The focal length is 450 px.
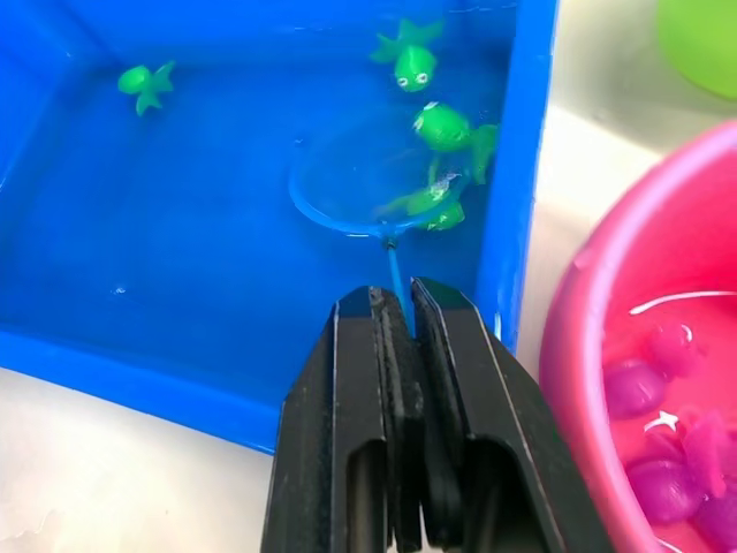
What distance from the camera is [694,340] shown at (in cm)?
14.1

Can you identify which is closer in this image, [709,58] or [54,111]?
[709,58]

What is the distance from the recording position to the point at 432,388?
0.216 ft

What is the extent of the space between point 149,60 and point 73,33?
42 mm

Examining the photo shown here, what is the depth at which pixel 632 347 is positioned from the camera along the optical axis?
0.472ft

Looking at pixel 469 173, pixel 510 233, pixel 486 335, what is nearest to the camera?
pixel 486 335

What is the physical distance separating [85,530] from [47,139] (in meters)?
0.20

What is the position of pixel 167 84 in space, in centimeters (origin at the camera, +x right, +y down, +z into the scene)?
(-10.6, -9.8, 23.5)

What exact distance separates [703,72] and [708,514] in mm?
168

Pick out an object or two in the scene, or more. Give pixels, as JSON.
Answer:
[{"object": "net", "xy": [344, 191]}]

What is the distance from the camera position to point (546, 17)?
0.416ft

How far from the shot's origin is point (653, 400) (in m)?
0.14

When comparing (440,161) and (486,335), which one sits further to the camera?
(440,161)

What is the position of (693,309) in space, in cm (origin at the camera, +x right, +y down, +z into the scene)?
(10.5, 1.2, 14.4)

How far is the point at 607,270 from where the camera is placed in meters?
0.09

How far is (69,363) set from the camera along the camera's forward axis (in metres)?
0.12

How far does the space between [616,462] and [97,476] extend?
20.5 cm

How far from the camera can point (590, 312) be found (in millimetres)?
86
